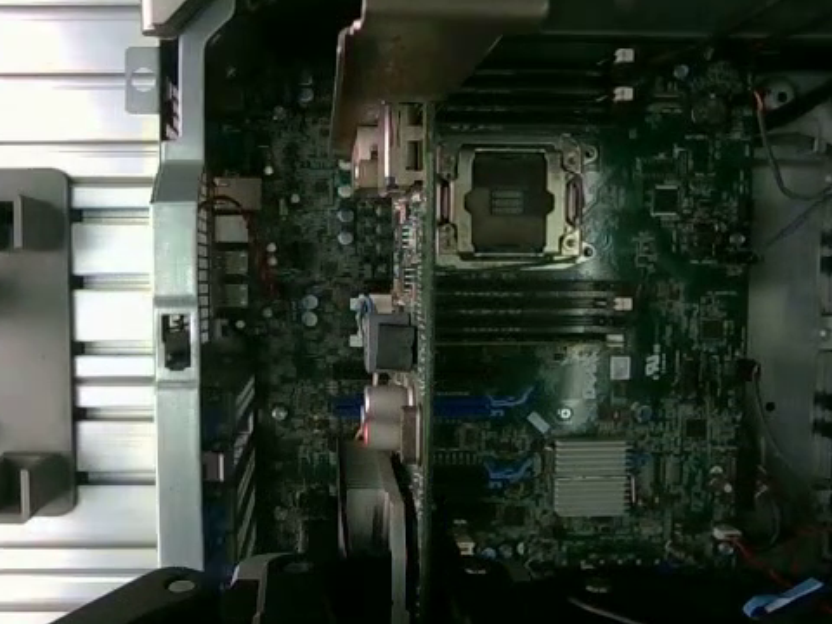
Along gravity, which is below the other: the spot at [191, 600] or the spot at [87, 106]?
The one that's lower is the spot at [87, 106].

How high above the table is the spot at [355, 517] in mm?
Measured up from the table, the spot at [355, 517] is at 278 mm.

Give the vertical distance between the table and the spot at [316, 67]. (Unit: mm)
Measured up from the table, the spot at [316, 67] is at 17 mm.

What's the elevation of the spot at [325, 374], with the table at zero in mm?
Relative to the table, the height of the spot at [325, 374] is 17 mm.

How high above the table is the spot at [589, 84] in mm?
Measured up from the table, the spot at [589, 84] is at 18 mm.

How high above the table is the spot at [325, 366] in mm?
Relative to the table, the height of the spot at [325, 366] is 17 mm.

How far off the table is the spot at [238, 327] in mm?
Relative to the table, the height of the spot at [238, 327] is 25 mm.

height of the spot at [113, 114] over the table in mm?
Measured up from the table, the spot at [113, 114] is at 0 mm.

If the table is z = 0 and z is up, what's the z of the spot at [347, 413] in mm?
The spot at [347, 413] is 17 mm above the table.

